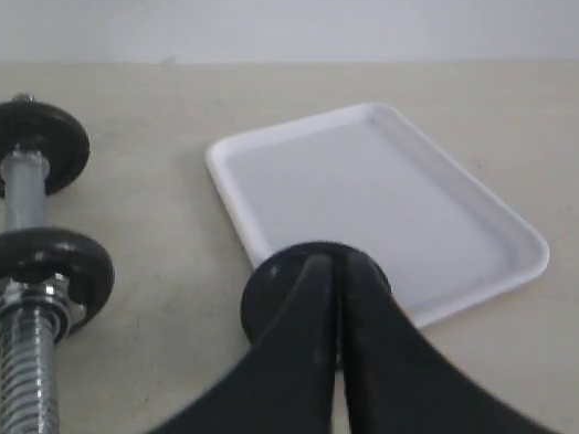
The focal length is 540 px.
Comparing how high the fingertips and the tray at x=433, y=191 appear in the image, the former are lower.
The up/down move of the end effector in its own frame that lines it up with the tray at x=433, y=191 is 12.9 centimeters down.
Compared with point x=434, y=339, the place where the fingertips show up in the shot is higher.
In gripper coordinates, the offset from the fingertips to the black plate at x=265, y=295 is 4.5 centimeters to the left, 13.4 centimeters down and 18.4 centimeters forward.
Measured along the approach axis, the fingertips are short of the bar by 25.9 centimeters.
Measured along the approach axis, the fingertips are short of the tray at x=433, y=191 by 32.3 centimeters.
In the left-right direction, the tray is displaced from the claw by 8.3 centimeters to the right.
